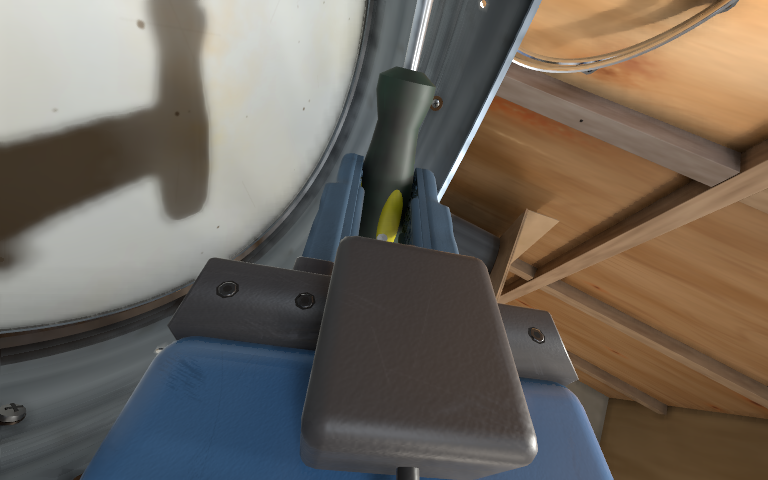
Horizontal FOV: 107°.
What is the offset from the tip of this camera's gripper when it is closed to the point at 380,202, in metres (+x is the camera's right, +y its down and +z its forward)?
(-0.002, 0.013, -0.017)

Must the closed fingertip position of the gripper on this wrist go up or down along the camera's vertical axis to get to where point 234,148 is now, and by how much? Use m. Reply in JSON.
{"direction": "up", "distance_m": 0.034}

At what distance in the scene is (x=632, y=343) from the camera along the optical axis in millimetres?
1190

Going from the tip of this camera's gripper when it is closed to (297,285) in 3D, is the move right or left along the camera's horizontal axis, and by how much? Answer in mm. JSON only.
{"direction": "left", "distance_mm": 22}

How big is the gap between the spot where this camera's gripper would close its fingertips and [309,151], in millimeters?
168

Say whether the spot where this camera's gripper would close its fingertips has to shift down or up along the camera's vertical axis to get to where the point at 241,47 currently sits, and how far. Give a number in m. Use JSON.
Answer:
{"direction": "up", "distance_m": 0.084}

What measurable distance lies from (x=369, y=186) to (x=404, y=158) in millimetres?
21

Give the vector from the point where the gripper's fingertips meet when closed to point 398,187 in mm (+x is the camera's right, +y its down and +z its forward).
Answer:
(7, 6, -19)

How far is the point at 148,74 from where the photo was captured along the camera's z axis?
135mm

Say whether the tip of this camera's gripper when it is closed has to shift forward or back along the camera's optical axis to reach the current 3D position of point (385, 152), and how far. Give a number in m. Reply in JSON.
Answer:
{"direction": "back", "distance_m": 0.026}

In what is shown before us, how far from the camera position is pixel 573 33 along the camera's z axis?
0.486 m

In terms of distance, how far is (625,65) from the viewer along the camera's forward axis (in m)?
0.485

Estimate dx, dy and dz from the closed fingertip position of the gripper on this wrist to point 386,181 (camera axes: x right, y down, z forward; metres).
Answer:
(0.001, 0.003, -0.021)

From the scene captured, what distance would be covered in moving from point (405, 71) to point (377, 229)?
71mm

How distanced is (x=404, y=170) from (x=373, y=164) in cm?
1.5

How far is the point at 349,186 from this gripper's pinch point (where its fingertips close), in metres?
0.038

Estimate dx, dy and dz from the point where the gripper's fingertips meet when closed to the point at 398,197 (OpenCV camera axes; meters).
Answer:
(0.007, 0.010, -0.017)

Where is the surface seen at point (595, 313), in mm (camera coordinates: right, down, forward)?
(784, 272, 1056)

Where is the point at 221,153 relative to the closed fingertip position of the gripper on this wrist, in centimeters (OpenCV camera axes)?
(-11.1, -2.8, 3.9)

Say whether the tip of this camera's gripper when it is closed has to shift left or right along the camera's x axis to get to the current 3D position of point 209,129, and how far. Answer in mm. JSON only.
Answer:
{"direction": "left", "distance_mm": 109}
